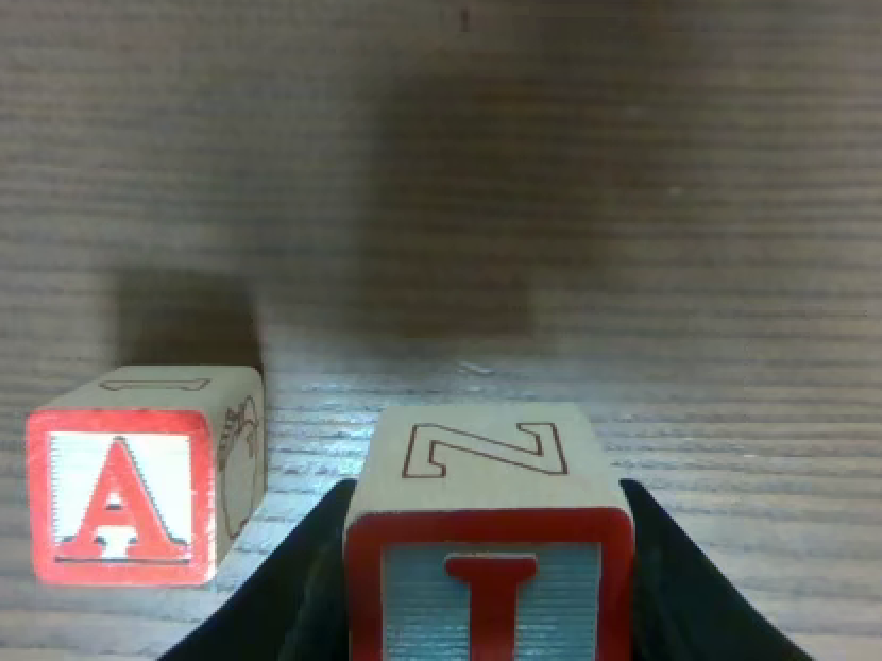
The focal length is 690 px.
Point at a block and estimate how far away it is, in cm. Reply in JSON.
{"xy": [147, 438], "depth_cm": 11.1}
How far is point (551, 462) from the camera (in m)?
0.081
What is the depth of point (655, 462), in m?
0.146
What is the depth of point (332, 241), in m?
0.138
